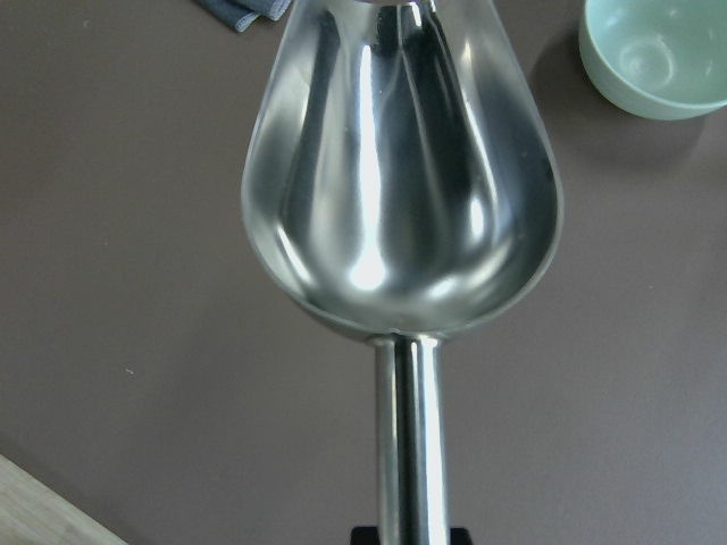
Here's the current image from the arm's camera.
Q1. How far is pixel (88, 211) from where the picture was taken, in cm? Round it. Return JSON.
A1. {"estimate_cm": 39}

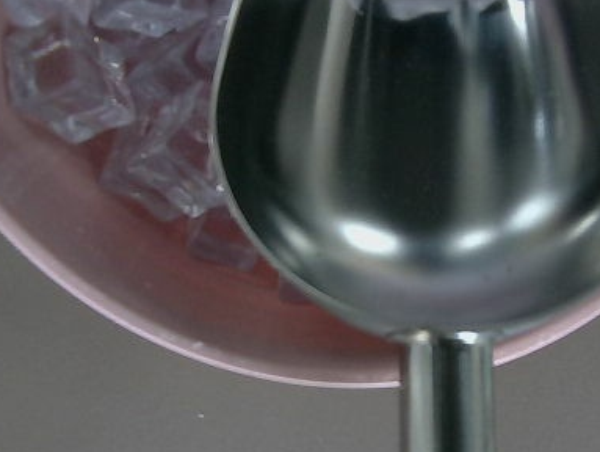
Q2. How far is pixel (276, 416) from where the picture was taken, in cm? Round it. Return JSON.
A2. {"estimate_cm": 25}

